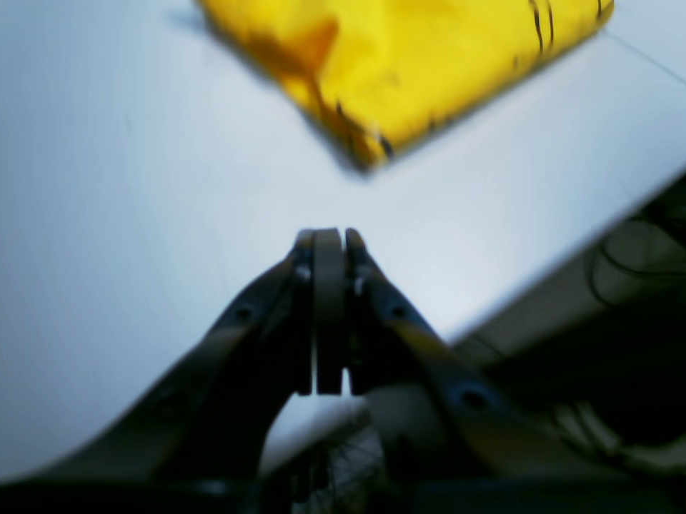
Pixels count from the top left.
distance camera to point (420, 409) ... 6.7 centimetres
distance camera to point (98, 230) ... 20.6 centimetres
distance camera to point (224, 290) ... 19.7 centimetres
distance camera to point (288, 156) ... 22.9 centimetres
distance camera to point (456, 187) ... 22.4 centimetres
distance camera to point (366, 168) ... 22.8 centimetres
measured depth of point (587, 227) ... 21.7 centimetres
